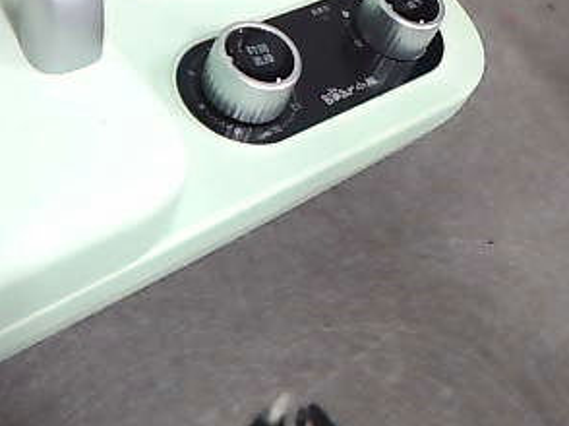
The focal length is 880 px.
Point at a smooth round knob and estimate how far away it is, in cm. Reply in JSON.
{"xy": [252, 68], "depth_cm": 31.0}
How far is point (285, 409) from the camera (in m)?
0.331
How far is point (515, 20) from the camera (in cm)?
51.0
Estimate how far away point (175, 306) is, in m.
0.338
